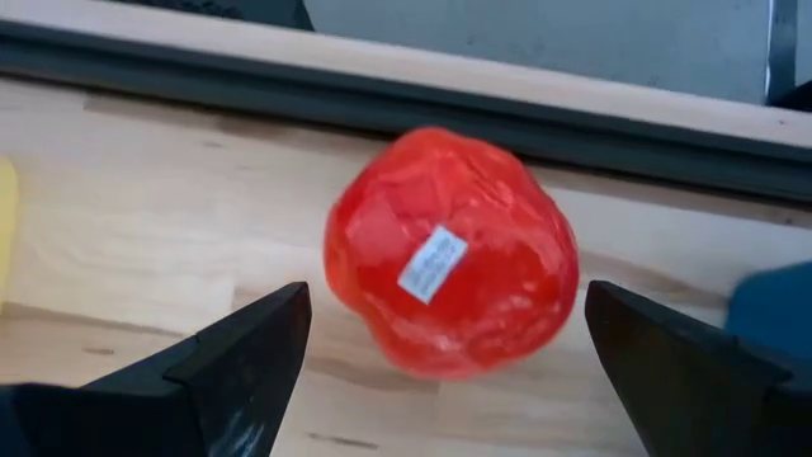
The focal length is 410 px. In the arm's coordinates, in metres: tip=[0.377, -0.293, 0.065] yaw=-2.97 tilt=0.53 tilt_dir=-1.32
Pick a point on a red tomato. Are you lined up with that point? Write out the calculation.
Red tomato: pixel (452, 254)
Going straight down, the gripper lands at: (451, 300)
Error right in the image ≈ 0.000 m
Error up in the image ≈ 0.013 m
Image right, in the arm's axes = (cos(yaw), sin(yaw)) = (cos(-2.97), sin(-2.97)) = (-0.985, -0.171)
Image up, in the arm's axes = (-sin(yaw), cos(yaw)) = (0.171, -0.985)
Move = error right * image right + error up * image up = 0.000 * (-0.985, -0.171) + 0.013 * (0.171, -0.985) = (0.002, -0.013) m
Target = tip + move = (0.377, -0.293) + (0.002, -0.013) = (0.379, -0.306) m
Length of the move = sqrt(0.002^2 + (-0.013)^2) = 0.013 m
Lined up (within 0.02 m)? 0.013 < 0.02, so yes
